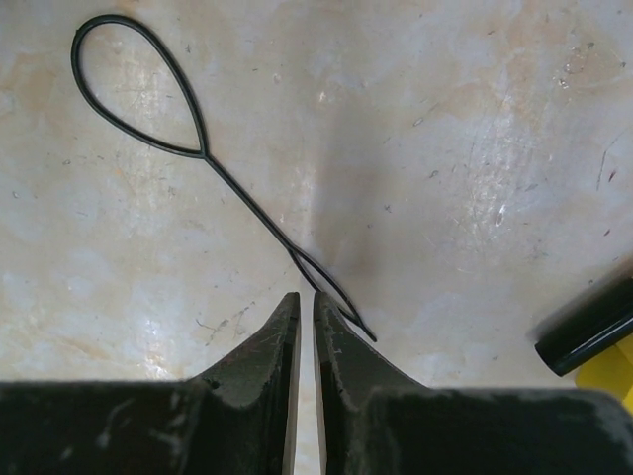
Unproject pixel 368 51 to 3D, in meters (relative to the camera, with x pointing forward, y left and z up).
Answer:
(0.128, -0.015, 0.055)

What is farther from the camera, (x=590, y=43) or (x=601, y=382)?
(x=601, y=382)

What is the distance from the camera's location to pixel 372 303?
15.9cm

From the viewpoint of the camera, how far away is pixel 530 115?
0.416ft

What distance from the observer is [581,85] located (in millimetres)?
122

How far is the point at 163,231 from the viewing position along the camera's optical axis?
16.2 cm

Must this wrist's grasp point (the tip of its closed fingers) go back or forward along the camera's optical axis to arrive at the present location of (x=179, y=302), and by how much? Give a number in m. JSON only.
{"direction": "forward", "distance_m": 0.024}

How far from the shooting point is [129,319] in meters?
0.18

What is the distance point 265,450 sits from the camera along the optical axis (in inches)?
2.49

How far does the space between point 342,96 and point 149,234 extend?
8.9 centimetres

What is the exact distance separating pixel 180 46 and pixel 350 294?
102 millimetres

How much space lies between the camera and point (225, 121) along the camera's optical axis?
0.467ft

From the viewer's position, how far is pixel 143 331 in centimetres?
18.2

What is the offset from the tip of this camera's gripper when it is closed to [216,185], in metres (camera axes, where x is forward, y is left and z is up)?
(0.003, 0.032, 0.040)

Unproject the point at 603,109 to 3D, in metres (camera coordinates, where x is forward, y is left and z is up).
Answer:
(0.123, -0.084, 0.037)

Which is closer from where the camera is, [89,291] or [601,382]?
[601,382]

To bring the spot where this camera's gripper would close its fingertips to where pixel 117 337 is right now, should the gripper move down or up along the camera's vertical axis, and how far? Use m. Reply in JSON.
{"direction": "down", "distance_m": 0.022}

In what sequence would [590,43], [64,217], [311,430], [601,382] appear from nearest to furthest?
1. [590,43]
2. [601,382]
3. [64,217]
4. [311,430]

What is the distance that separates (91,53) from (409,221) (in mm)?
120

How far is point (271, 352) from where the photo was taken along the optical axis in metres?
0.09

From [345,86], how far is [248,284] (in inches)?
3.17

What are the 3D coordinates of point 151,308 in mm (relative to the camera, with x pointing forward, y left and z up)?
(177, 68, -29)

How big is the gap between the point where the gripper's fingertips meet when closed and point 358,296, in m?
0.02

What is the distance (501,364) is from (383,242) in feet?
0.22

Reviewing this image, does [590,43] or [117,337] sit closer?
[590,43]

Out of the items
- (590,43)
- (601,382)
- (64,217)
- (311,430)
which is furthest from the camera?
(311,430)

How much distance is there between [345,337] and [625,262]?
0.10 meters
